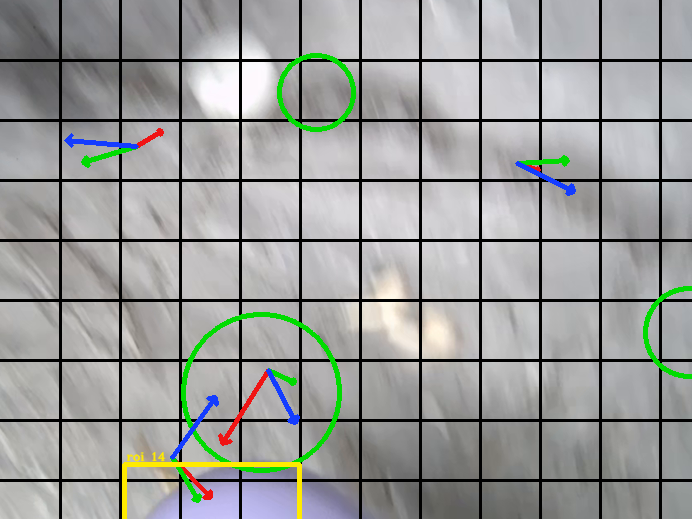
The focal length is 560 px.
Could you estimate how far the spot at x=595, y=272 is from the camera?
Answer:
Around 286 millimeters
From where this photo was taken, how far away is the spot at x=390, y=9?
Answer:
Around 370 millimeters
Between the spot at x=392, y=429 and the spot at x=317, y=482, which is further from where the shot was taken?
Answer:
The spot at x=392, y=429
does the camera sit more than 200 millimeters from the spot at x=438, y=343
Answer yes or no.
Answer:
Yes
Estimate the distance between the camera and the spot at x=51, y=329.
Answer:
Around 248 millimeters
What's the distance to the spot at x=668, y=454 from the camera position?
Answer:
Around 248 millimeters
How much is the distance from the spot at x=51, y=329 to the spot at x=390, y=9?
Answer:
Around 277 millimeters
